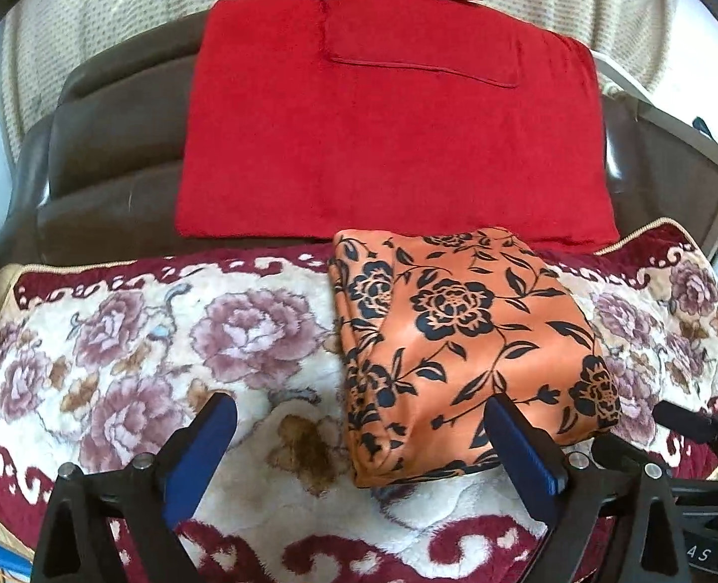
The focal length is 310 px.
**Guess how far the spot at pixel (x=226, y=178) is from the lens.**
0.44 meters

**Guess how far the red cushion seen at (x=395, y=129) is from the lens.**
0.46 meters

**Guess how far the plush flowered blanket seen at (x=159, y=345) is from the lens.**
0.29 meters

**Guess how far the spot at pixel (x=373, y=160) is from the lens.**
0.47 meters

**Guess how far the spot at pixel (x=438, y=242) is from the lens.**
0.35 meters

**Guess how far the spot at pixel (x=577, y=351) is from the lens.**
0.20 meters

